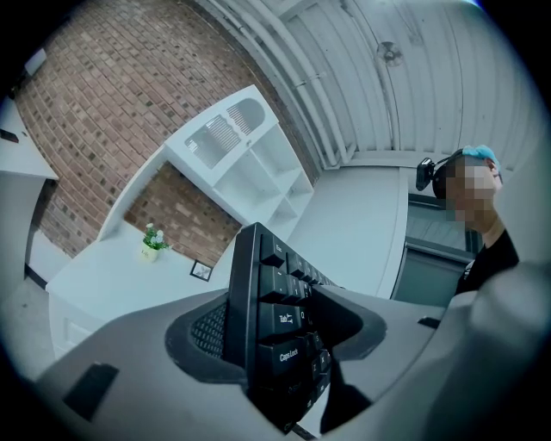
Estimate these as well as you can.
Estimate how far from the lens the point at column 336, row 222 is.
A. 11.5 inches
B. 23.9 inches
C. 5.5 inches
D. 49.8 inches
D.
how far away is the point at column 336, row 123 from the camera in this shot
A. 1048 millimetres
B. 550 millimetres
A.
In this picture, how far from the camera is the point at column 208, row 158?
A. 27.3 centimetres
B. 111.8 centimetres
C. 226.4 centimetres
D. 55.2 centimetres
D.
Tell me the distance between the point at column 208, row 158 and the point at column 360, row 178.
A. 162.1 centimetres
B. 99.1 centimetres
A.
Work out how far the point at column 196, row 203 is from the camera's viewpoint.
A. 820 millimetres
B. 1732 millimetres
A.
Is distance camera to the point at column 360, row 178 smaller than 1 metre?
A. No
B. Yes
A.
